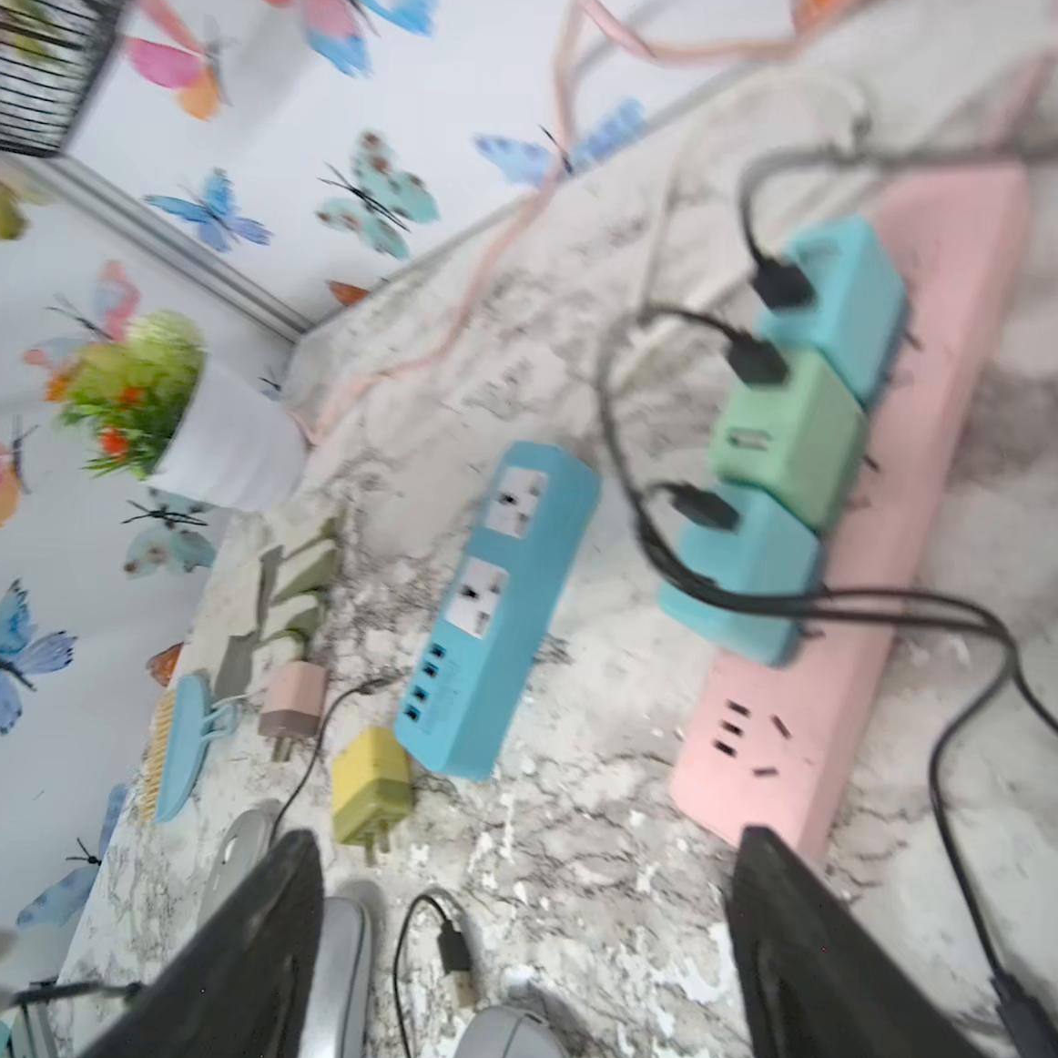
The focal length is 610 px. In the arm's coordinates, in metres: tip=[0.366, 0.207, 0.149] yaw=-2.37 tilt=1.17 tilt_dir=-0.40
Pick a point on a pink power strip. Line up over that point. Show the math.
Pink power strip: pixel (774, 734)
Where the gripper would land: (832, 900)
Gap right in the picture: about 0.002 m
Gap up in the picture: about 0.040 m
Picture right, in the arm's axes = (cos(yaw), sin(yaw)) = (cos(-2.37), sin(-2.37)) = (-0.717, -0.697)
Picture up, in the arm's axes = (-sin(yaw), cos(yaw)) = (0.697, -0.717)
Move = gap right * picture right + gap up * picture up = 0.002 * (-0.717, -0.697) + 0.040 * (0.697, -0.717) = (0.026, -0.030) m
New position = tip + move = (0.366, 0.207) + (0.026, -0.030) = (0.392, 0.177) m
Length of the move = sqrt(0.026^2 + (-0.030)^2) = 0.040 m
Lined up to begin with (within 0.02 m)? 0.040 >= 0.02, so no
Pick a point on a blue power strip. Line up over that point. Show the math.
Blue power strip: pixel (471, 673)
Where the gripper would land: (832, 900)
Gap right in the picture: about -0.131 m
Gap up in the picture: about 0.087 m
Picture right, in the arm's axes = (cos(yaw), sin(yaw)) = (cos(-2.37), sin(-2.37)) = (-0.717, -0.697)
Picture up, in the arm's axes = (-sin(yaw), cos(yaw)) = (0.697, -0.717)
Move = gap right * picture right + gap up * picture up = -0.131 * (-0.717, -0.697) + 0.087 * (0.697, -0.717) = (0.155, 0.029) m
New position = tip + move = (0.366, 0.207) + (0.155, 0.029) = (0.521, 0.236) m
Length of the move = sqrt(0.155^2 + 0.029^2) = 0.158 m
Lined up to begin with (within 0.02 m)? 0.158 >= 0.02, so no
